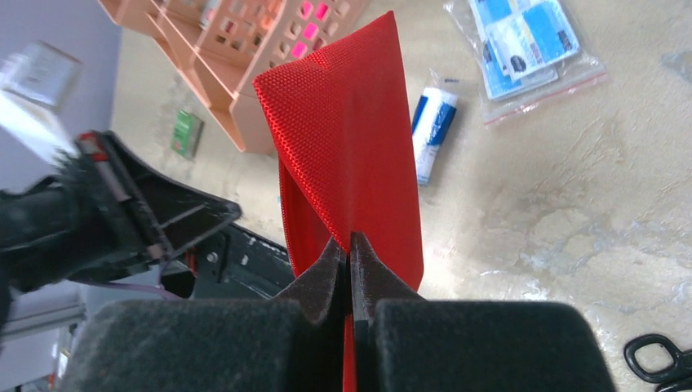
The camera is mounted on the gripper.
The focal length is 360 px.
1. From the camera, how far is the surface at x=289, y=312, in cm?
3.5 cm
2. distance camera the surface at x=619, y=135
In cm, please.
25.6 cm
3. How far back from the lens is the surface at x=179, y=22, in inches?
15.5 in
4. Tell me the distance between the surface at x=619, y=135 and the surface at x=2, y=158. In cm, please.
80.6 cm
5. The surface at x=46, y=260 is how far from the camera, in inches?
8.3 in
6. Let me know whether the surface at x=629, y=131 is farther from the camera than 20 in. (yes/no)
No
